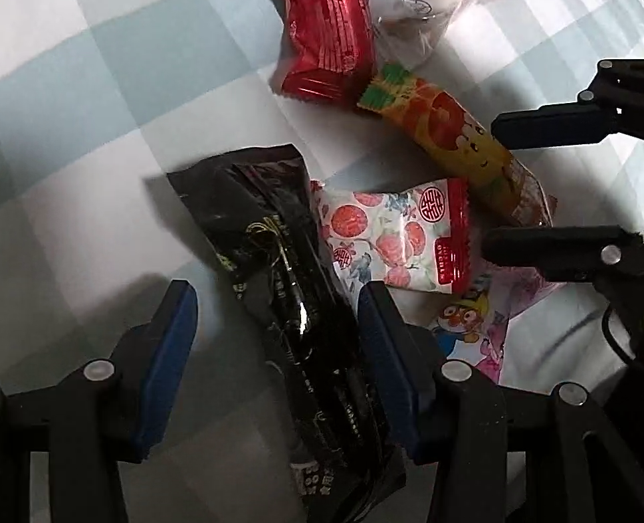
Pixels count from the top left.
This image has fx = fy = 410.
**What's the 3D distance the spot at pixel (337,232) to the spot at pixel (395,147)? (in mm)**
It comes to 64 millimeters.

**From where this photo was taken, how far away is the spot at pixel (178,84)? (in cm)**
15.4 centimeters.

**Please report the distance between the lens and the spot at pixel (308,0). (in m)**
Roughly 0.164 meters from the viewpoint.

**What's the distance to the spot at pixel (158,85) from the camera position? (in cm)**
That's 15.1 centimeters.

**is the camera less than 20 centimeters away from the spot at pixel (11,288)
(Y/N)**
Y

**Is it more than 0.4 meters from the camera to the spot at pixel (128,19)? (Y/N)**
N

